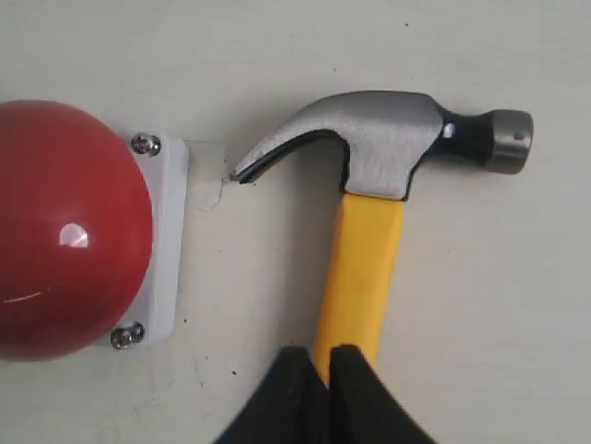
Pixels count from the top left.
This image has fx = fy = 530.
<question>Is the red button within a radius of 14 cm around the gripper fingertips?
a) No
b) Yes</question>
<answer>b</answer>
